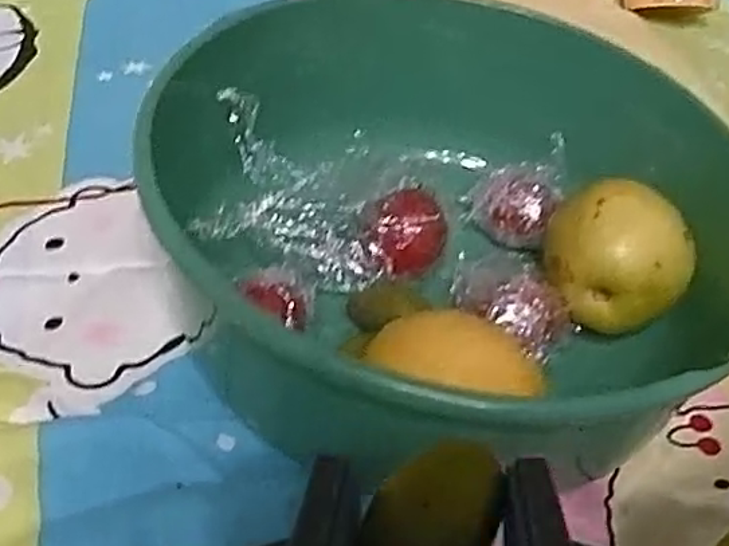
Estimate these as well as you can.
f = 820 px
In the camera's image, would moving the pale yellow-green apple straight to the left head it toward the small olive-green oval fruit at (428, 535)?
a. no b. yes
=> b
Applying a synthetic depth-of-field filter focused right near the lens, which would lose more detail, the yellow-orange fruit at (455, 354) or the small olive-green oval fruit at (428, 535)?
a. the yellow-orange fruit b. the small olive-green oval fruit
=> a
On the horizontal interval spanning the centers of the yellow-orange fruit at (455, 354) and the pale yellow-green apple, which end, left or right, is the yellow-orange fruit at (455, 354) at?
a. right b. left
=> b
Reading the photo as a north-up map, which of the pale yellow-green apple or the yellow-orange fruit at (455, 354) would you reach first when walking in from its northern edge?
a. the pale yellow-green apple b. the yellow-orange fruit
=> a
